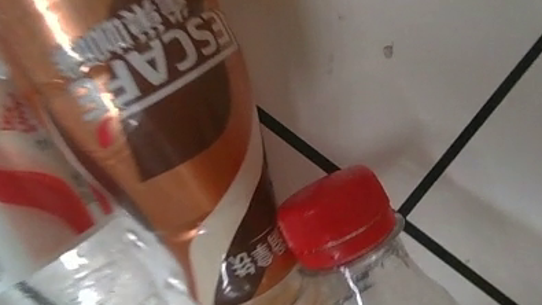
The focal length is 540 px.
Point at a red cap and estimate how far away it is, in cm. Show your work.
Location: (338, 217)
Opposite edges: (289, 244), (386, 195)
Span in pixels = sqrt((386 - 289)^2 + (244 - 195)^2) = 109 px
Real span ≈ 2.9 cm
Distance from the camera = focal length * real span / span in pixels = 540 * 2.9 / 109 = 14.4 cm
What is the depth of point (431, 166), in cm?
17.9
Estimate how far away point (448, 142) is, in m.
0.178
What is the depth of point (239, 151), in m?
0.143
